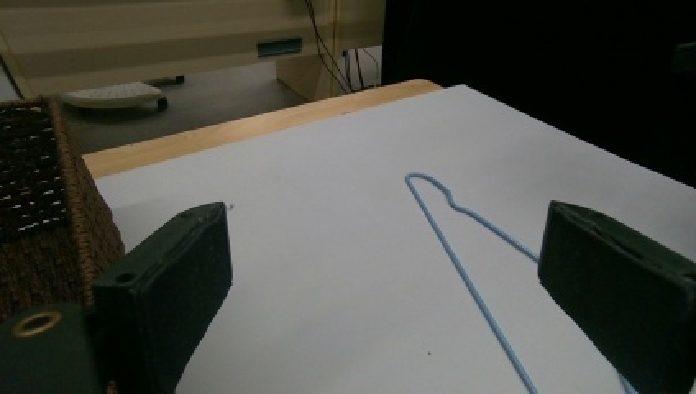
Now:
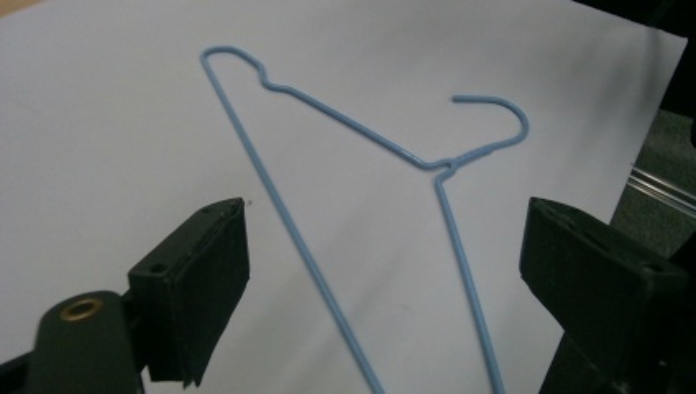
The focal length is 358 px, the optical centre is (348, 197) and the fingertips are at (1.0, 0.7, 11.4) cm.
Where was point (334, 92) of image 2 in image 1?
[502, 220]
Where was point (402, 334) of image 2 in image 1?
out of view
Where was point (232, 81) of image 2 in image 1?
[429, 199]
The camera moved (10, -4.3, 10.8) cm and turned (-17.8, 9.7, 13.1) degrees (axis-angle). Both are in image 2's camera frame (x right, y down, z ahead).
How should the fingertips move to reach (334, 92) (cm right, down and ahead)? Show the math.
In image 1: (502, 220)
Lens distortion: small
With the camera's turn undone = (502, 220) rotated by (17.8, -9.7, -13.1) degrees = (428, 81)
Shift in x = 428 - 334 = 94 px
Pixels from centre = 428 - 348 = 80 px
Depth = (focal length · move right - pixels from centre · move ahead) / shift = (358 · 10 - 80 · 10.8) / 94 = (3580 - 864) / 94 = 2716 / 94 = 28.9 cm
Right of the camera = (x - centre x) · depth / focal length = (334 - 348) · 28.9 / 358 = -1.1 cm
Down from the camera = (y - centre y) · depth / focal length = (92 - 197) · 28.9 / 358 = -8.5 cm
From the fingertips = (right, down, depth) - fingertips = (-1.1, -8.5, 28.9) - (1.0, 0.7, 11.4) = (-2.1, -9.2, 17.5) cm
Between the fingers? no
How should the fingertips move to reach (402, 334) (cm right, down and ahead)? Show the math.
In image 1: out of view, so can't triangulate
Estimated depth ≈ 18.3 cm
Right of the camera = (x - centre x) · depth / focal length = (402 - 348) · 18.3 / 358 = 2.8 cm
Down from the camera = (y - centre y) · depth / focal length = (334 - 197) · 18.3 / 358 = 7.0 cm
From the fingertips = (right, down, depth) - fingertips = (2.8, 7.0, 18.3) - (1.0, 0.7, 11.4) = (1.8, 6.3, 6.9) cm
Between the fingers? no
